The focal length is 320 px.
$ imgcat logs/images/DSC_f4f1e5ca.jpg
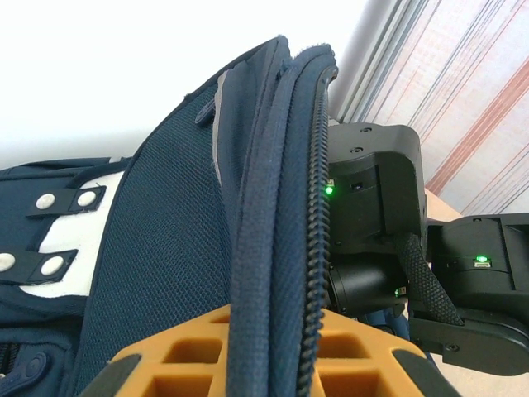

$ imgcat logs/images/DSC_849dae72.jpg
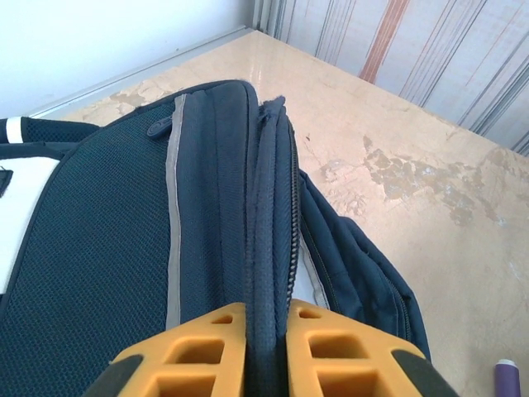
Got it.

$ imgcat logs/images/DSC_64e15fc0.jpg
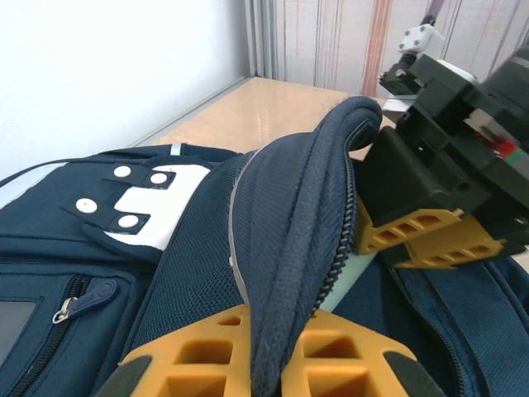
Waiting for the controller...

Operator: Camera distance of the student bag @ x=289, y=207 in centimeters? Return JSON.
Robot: {"result_cm": 7.5}
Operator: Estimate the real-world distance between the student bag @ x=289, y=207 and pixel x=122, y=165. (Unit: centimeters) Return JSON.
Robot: {"result_cm": 26.7}
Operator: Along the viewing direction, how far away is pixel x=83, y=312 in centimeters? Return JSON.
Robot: {"result_cm": 18.9}
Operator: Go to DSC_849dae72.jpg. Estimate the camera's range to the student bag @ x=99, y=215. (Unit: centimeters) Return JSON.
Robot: {"result_cm": 19.6}
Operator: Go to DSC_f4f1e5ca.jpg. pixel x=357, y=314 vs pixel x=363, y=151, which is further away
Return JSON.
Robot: {"result": "pixel x=357, y=314"}
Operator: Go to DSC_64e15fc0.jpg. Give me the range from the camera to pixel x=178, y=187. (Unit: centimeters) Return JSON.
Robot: {"result_cm": 27.3}
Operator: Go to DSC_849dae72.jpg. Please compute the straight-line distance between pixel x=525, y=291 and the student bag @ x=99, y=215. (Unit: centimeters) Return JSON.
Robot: {"result_cm": 40.6}
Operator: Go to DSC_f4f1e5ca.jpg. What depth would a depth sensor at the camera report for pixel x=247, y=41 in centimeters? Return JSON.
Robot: {"result_cm": 51.6}
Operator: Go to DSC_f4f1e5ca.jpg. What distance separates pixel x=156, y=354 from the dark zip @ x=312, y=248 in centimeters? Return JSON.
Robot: {"result_cm": 3.8}
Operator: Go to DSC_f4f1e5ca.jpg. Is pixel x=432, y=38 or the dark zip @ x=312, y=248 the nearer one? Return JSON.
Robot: {"result": "dark zip @ x=312, y=248"}
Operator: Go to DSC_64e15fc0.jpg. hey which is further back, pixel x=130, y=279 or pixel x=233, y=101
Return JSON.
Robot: {"result": "pixel x=233, y=101"}
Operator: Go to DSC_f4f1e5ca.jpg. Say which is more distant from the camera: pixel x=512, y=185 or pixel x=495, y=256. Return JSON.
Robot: {"result": "pixel x=512, y=185"}
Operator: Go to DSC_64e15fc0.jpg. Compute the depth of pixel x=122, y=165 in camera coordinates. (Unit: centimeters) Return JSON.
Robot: {"result_cm": 30.1}
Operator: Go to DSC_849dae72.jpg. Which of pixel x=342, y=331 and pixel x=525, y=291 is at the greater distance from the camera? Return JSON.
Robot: {"result": "pixel x=525, y=291"}
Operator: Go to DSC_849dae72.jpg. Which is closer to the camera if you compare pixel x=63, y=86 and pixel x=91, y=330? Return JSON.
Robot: {"result": "pixel x=91, y=330"}
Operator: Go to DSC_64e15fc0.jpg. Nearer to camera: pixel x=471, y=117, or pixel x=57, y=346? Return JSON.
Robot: {"result": "pixel x=471, y=117"}
